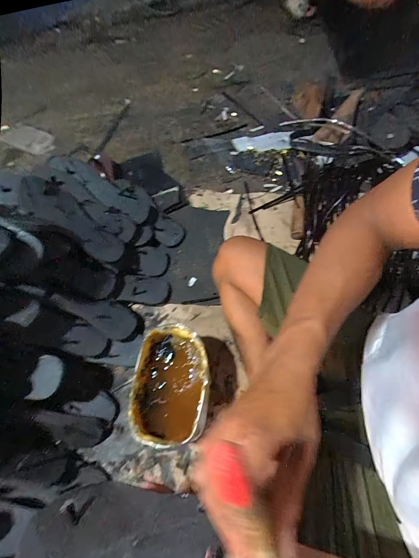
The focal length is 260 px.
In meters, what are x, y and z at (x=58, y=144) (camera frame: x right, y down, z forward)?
(-0.533, -0.476, 0.932)

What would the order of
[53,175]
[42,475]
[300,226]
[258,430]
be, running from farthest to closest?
[300,226], [53,175], [42,475], [258,430]

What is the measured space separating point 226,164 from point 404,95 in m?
0.620

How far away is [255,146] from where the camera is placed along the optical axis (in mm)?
849

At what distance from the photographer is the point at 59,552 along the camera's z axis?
22.7 cm

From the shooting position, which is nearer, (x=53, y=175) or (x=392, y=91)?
(x=53, y=175)

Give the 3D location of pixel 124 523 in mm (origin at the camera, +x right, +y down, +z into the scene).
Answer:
(-78, 224, 241)

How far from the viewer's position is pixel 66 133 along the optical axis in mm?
923

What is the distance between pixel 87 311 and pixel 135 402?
9.14 inches

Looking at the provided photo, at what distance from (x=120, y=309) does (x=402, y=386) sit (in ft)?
1.738

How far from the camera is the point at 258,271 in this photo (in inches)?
19.46

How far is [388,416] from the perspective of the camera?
285mm

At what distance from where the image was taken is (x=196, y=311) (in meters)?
0.625

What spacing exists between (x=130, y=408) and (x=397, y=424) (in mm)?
380

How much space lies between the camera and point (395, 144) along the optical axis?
796mm

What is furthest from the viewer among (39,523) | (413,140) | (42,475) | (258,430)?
(413,140)

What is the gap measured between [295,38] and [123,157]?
0.613 metres

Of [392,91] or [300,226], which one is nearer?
[300,226]

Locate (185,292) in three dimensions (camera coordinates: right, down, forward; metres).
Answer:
(-0.059, 0.034, 0.652)

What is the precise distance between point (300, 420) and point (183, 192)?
674 mm

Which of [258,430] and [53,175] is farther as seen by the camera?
[53,175]

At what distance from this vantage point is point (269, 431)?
0.202 m

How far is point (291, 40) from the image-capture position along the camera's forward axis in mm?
583
